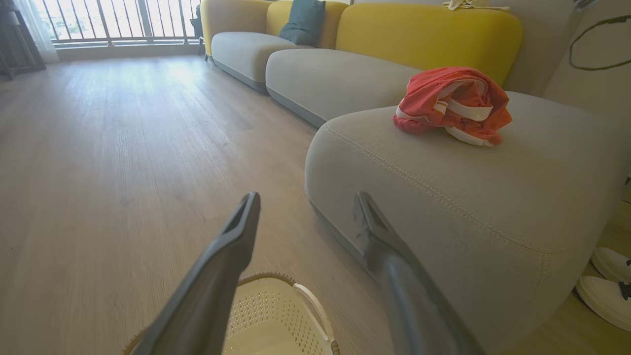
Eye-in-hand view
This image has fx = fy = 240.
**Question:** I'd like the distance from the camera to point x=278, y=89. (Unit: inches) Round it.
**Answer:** about 62 in

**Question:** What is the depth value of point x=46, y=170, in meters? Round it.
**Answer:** about 0.92 m

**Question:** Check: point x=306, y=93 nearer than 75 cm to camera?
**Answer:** no

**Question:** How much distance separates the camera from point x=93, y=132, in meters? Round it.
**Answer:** about 1.21 m

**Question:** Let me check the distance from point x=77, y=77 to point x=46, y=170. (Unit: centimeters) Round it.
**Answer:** about 166 cm

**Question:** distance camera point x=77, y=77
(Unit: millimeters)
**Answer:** about 1993 mm

